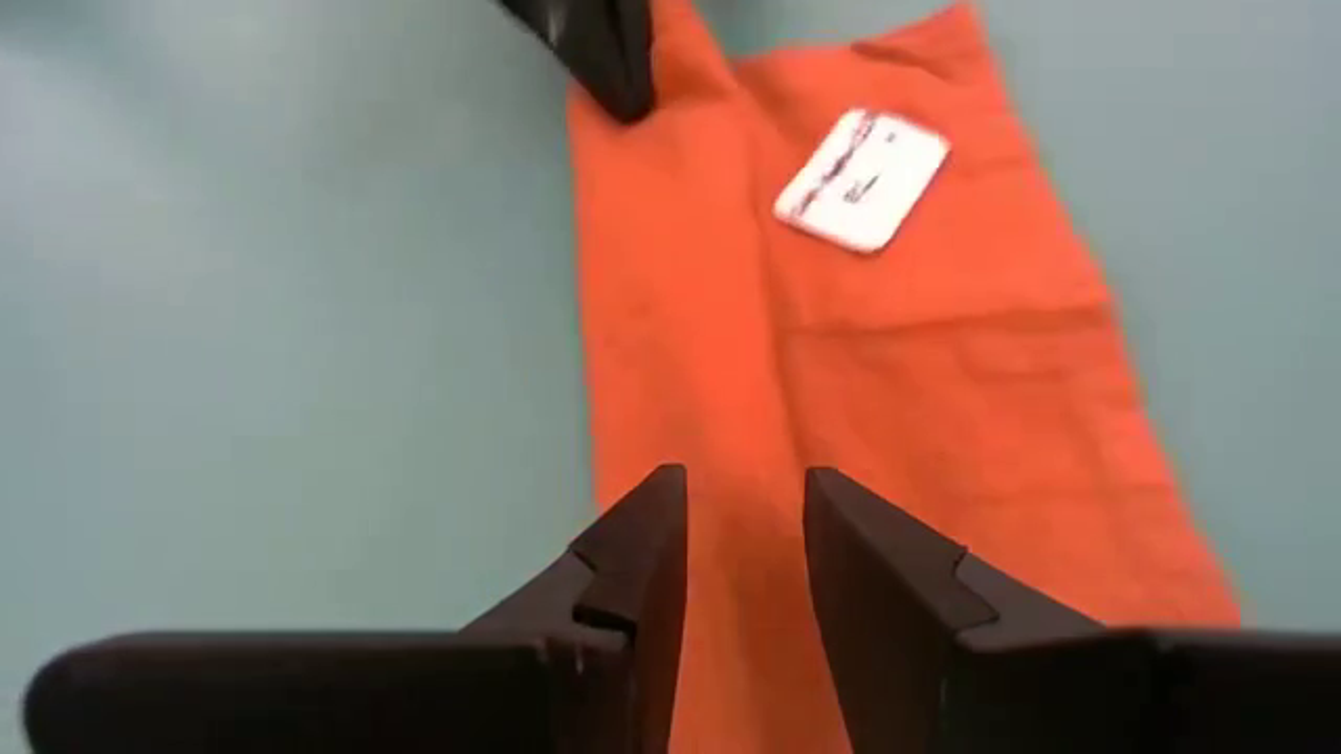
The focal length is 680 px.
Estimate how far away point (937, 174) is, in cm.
24.0
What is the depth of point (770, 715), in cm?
15.8
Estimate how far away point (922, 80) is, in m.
0.26
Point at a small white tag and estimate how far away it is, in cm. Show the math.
Pixel: (849, 197)
Opposite edges: (817, 148), (908, 212)
Size in the image = sqrt((908 - 817)**2 + (212 - 148)**2) = 111 px
Physical size ~ 4.0 cm
Distance from the camera = focal length * physical size / size in the image = 680 * 4.0 / 111 = 24.5 cm
